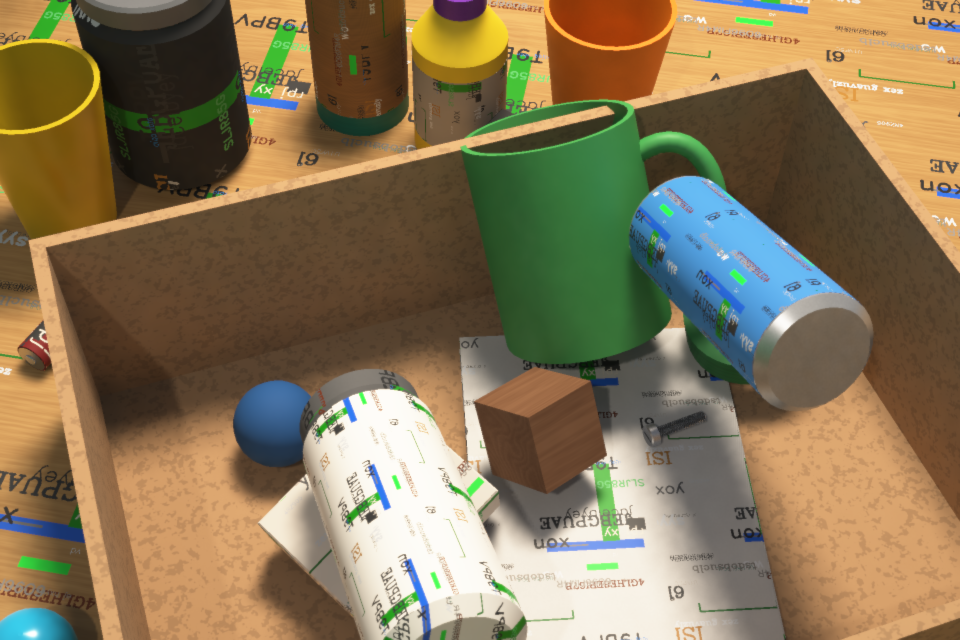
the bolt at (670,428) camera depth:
26.2 in
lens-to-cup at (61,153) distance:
27.4 in
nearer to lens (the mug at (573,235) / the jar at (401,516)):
The jar
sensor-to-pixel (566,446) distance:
24.5 in
